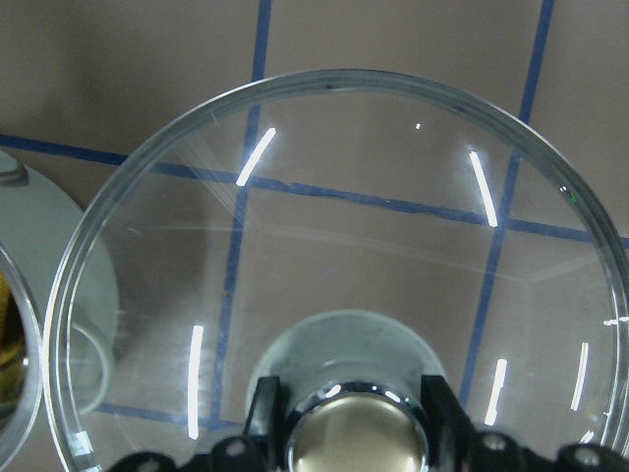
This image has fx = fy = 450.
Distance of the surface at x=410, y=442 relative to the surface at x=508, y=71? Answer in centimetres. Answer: 35.5 cm
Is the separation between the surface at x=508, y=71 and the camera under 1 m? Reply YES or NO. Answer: YES
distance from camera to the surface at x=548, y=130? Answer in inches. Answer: 15.7 in
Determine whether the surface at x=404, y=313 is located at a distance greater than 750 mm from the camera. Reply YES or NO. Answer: NO
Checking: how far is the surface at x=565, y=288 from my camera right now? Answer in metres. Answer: 0.391 m
